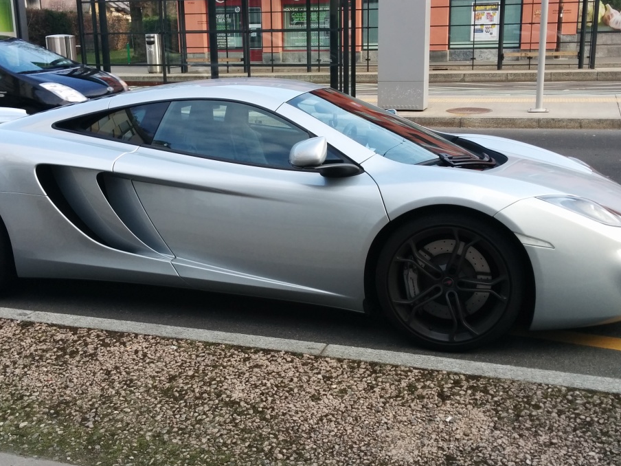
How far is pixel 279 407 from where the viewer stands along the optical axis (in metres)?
3.10

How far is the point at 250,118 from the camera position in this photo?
160 inches

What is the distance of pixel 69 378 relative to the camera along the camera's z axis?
11.0 ft

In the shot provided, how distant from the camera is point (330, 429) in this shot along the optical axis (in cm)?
294

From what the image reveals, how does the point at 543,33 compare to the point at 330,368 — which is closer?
the point at 330,368

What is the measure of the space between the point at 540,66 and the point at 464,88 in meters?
5.58

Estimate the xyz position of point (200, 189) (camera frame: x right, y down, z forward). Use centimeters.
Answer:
(-57, -23, 394)

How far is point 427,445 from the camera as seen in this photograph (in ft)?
9.26

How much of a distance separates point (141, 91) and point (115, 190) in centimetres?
68

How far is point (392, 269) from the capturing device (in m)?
3.68

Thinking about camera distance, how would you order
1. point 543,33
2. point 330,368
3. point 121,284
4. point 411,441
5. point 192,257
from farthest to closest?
point 543,33 > point 121,284 > point 192,257 > point 330,368 > point 411,441

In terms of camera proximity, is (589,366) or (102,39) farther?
(102,39)

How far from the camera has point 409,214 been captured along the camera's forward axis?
3637mm

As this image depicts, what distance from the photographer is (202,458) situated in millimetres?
2779

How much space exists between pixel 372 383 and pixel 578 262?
110 cm

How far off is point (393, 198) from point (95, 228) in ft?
5.53

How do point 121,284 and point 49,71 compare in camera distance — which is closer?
point 121,284

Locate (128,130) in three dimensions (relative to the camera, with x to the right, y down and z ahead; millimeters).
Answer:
(-1029, -575, 4225)

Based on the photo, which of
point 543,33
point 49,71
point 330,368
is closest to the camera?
point 330,368

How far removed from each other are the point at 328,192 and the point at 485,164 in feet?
3.04

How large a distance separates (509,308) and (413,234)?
0.55 metres

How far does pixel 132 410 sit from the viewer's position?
3108 mm

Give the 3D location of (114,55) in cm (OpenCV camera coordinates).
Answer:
(-407, -368, 1546)
